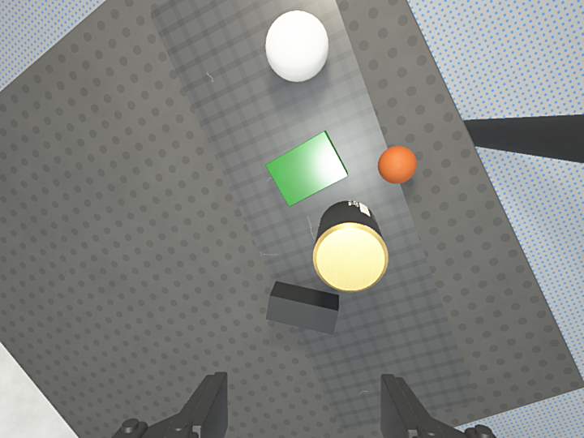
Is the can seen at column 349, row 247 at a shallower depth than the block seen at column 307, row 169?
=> Yes.
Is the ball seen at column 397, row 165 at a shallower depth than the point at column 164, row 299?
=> Yes.
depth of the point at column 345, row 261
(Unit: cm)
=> About 33.1 cm.
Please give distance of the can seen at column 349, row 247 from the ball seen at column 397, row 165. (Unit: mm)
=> About 111 mm.
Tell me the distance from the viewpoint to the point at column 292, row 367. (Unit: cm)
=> About 50.7 cm.
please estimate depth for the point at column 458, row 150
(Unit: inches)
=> About 15.5 in.
